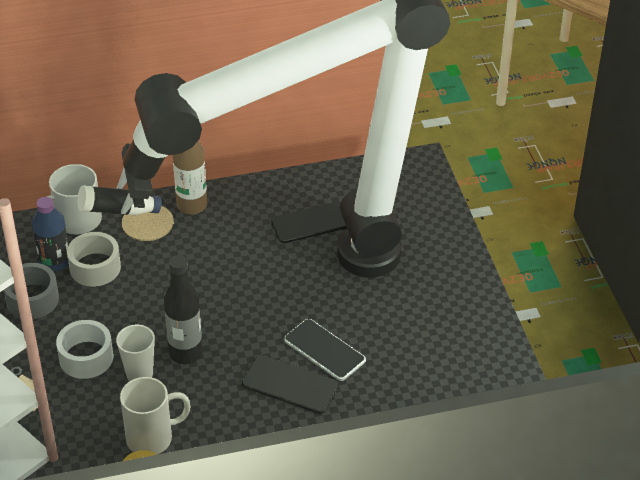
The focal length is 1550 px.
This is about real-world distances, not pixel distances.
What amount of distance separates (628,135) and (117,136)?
129.0cm

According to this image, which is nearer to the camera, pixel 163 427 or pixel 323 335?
pixel 163 427

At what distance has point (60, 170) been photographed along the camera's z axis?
2.958m

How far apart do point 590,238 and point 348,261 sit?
1.469 m

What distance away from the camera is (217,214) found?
9.888 ft

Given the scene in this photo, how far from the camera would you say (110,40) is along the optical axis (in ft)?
10.193

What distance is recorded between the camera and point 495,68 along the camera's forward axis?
475.0cm

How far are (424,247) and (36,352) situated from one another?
85.7 centimetres

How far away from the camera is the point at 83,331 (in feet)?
9.065

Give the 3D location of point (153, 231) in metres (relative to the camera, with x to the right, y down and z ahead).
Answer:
(-0.319, -0.016, 2.975)

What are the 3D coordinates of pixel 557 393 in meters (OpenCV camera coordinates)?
(0.317, 0.205, 2.073)

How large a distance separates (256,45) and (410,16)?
0.767 meters

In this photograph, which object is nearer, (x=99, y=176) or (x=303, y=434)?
(x=303, y=434)

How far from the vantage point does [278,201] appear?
3.040m

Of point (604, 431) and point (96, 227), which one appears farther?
point (96, 227)

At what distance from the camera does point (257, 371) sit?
2.727 m

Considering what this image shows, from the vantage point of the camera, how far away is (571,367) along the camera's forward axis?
391.7 centimetres
